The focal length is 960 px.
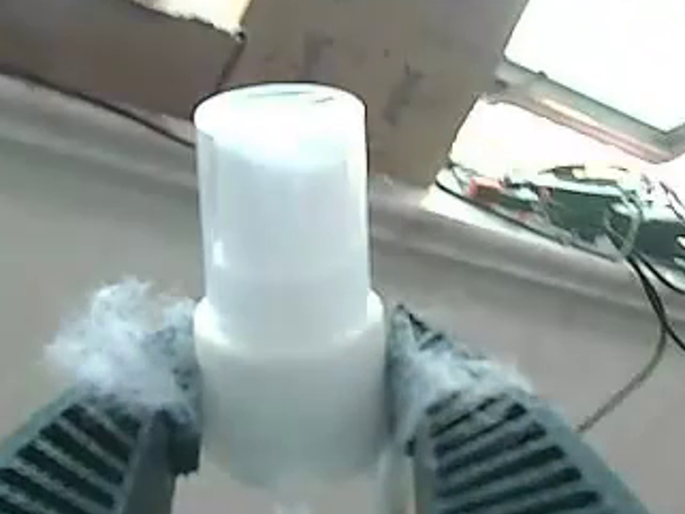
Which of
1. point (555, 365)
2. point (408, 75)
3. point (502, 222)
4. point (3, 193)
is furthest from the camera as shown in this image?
point (555, 365)

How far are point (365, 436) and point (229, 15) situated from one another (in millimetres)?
449

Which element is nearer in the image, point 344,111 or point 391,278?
point 344,111

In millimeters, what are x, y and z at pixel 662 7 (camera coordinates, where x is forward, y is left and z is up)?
(1249, -407, 319)

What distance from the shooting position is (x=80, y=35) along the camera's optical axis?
0.422 m

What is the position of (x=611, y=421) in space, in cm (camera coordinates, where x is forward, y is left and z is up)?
(80.6, -21.5, -13.1)

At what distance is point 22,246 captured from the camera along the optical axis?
1.587 feet

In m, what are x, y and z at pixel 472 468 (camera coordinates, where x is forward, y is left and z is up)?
(0.100, -0.013, -0.021)

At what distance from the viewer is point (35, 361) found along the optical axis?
1.694 ft

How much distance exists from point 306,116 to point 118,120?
1.165 feet

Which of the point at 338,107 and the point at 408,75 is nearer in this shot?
the point at 338,107

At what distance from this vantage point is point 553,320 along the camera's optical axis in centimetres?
72.1

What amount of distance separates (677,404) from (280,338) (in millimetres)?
791

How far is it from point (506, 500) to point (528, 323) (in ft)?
2.042

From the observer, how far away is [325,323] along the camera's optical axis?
0.378 ft

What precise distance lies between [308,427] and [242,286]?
0.064ft

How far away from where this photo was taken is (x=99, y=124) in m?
0.445

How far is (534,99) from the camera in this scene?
1384 mm

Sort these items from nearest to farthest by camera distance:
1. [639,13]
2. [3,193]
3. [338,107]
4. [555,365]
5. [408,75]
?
[338,107], [3,193], [408,75], [555,365], [639,13]

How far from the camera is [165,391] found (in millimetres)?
115

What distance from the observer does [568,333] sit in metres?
0.735

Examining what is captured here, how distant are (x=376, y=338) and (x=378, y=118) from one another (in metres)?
0.483

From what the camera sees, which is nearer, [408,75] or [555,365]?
[408,75]
